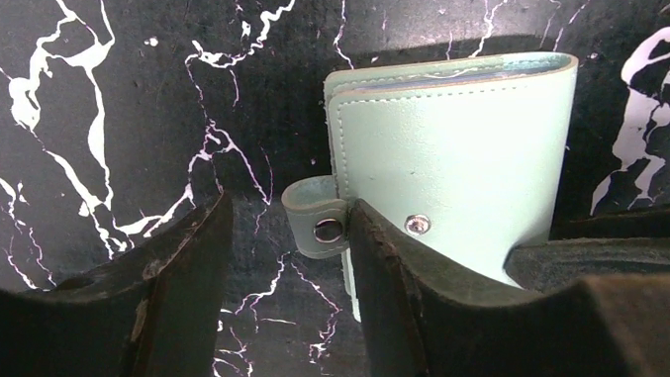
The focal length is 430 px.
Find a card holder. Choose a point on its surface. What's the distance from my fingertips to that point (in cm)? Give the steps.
Where the fingertips would meet: at (287, 206), depth ≈ 14.9 cm
Card holder: at (448, 127), depth ≈ 13.2 cm
Forward = object depth - fingertip depth = 13.2 - 14.9 = -1.7 cm
Right of the fingertips ≈ 5.0 cm
Down from the fingertips ≈ -2.7 cm
Total distance = √(forward² + right² + down²) = √((-1.7)² + 5.0² + (-2.7)²) = 5.9 cm
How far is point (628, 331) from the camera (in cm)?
3.1
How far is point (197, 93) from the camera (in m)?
0.151
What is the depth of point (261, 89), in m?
0.149
